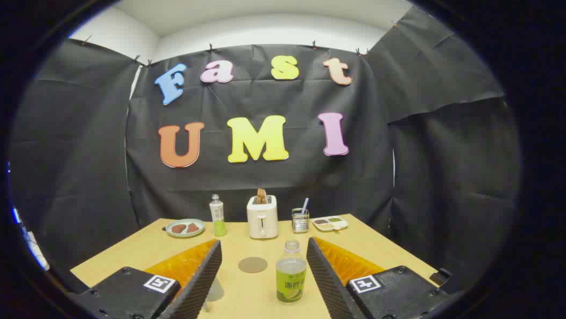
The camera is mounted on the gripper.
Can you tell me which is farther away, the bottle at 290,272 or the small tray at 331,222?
the small tray
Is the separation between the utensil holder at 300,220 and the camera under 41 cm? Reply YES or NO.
NO
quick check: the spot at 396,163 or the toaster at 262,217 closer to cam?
the toaster at 262,217
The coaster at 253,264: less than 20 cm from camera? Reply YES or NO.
NO
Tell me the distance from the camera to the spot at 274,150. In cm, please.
98.8 cm
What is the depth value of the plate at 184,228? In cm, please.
67.3 cm
